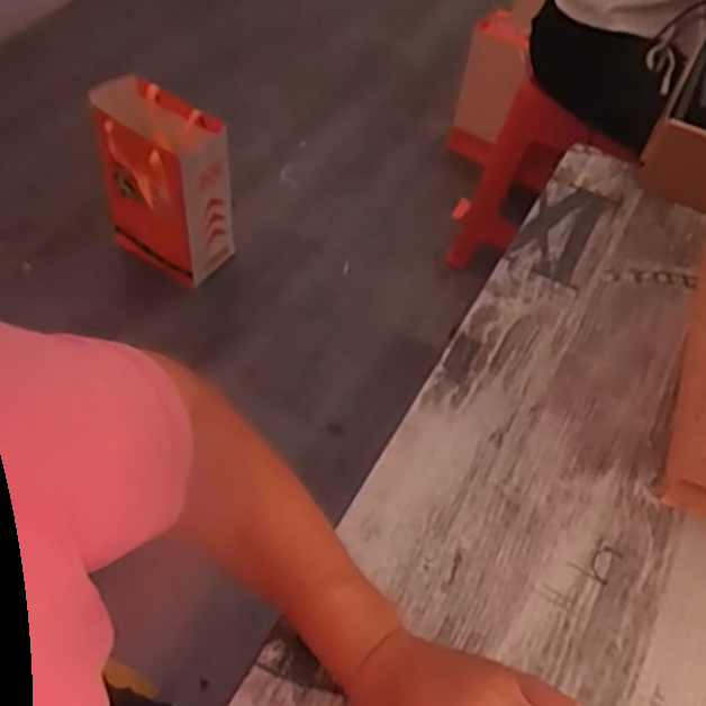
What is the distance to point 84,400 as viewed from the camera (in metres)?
0.391

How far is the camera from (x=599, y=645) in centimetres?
52.9

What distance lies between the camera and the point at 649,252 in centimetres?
77.0

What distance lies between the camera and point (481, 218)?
166.4 cm

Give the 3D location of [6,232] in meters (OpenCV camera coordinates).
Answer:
(-0.697, -0.243, 1.517)

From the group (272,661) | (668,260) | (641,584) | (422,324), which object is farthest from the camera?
(422,324)

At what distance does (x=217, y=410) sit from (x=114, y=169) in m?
1.146

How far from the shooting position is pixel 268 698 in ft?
1.607

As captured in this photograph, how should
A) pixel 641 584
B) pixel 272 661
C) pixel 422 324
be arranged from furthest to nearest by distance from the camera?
pixel 422 324, pixel 641 584, pixel 272 661

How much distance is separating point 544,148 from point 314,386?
0.680m

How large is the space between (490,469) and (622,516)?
4.20 inches

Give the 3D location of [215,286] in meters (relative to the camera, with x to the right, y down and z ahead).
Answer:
(-0.299, -0.145, 1.641)

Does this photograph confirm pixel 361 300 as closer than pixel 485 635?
No

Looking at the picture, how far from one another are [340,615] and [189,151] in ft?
3.862

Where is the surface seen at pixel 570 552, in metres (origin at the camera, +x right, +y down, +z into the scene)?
(0.163, 0.150, 0.566)

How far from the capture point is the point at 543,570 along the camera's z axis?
21.85 inches

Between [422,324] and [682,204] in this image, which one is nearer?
[682,204]

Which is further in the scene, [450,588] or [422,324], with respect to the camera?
[422,324]

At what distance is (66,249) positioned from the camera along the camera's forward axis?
59.81 inches

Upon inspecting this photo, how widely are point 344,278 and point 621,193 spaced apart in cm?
89.0

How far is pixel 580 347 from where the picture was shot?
2.250 feet

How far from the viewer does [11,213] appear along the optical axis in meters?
1.515

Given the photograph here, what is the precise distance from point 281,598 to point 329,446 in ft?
3.382
